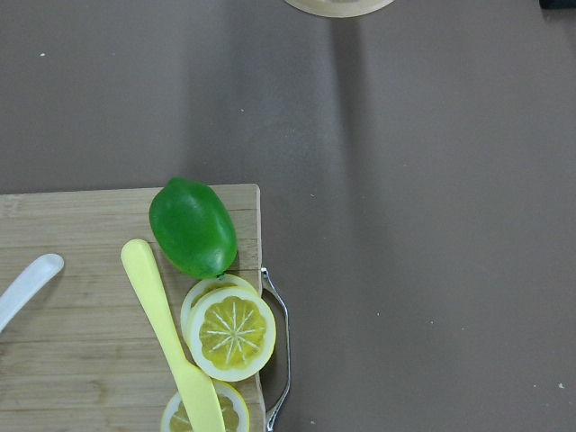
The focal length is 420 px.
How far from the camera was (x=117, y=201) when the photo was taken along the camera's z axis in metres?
0.312

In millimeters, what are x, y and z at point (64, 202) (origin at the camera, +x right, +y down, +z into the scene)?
(-169, -9, 313)

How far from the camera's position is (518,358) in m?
0.299

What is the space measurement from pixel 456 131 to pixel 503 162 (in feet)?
0.142

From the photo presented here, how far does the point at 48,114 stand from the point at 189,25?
14.1 centimetres

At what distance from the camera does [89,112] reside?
13.60 inches

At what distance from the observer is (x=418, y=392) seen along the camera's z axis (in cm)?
29.5

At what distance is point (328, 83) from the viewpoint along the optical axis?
34.7 centimetres

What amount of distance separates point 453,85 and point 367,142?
0.088 m

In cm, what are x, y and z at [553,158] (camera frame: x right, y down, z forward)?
(21.0, -4.4, 32.9)

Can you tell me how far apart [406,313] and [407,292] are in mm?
15

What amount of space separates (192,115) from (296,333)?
193 millimetres

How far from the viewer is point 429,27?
0.356m

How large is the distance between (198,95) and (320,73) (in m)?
0.104

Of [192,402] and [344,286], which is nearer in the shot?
[192,402]

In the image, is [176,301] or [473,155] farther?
[473,155]

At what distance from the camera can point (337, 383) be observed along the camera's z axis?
0.976 feet

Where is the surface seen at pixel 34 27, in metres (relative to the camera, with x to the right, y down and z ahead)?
(-0.224, -0.165, 0.364)

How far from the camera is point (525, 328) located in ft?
0.994

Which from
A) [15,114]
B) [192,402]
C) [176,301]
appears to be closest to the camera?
[192,402]

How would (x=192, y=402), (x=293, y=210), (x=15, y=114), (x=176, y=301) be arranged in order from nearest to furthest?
(x=192, y=402) → (x=176, y=301) → (x=293, y=210) → (x=15, y=114)

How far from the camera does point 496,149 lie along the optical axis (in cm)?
33.2

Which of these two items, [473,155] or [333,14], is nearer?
[473,155]
